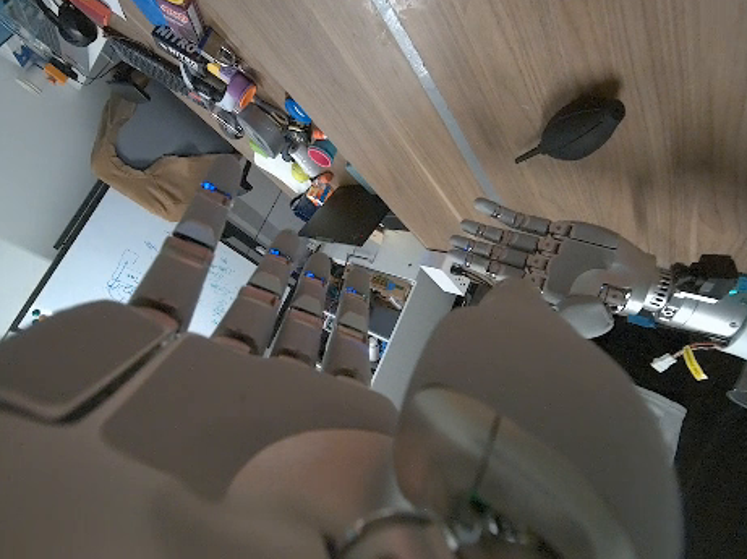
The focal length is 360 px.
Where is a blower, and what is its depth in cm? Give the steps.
Location: (574, 128)
Endpoints: (552, 116), (590, 154)
Size in pixels = √((590 − 552)² + (154 − 116)²) = 54 px
True size ≈ 5.2 cm
Distance from the camera = focal length × true size / size in pixels = 360 × 5.2 / 54 = 34.7 cm
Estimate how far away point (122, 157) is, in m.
1.564
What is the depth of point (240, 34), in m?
0.529
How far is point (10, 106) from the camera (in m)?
1.642
